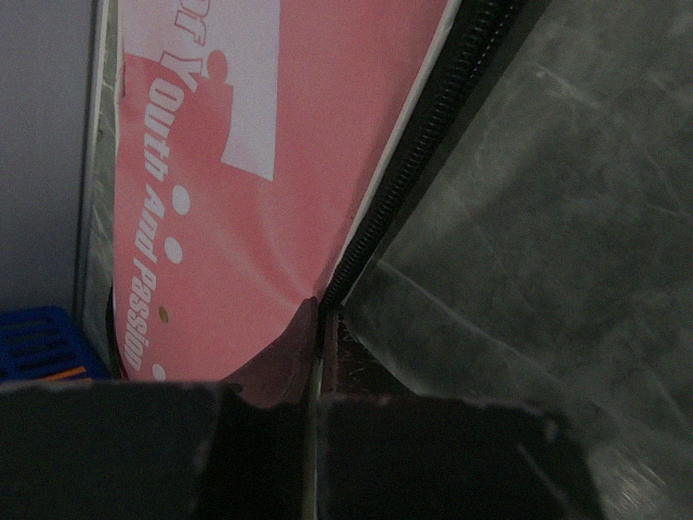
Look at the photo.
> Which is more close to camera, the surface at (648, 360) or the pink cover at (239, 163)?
surface at (648, 360)
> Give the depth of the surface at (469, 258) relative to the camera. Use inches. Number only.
4.6
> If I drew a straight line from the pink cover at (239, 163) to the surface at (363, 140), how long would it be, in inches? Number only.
2.3
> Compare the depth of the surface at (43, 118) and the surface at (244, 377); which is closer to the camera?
surface at (244, 377)
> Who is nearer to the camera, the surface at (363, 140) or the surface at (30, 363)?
surface at (363, 140)
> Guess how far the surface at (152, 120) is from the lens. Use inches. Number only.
7.3
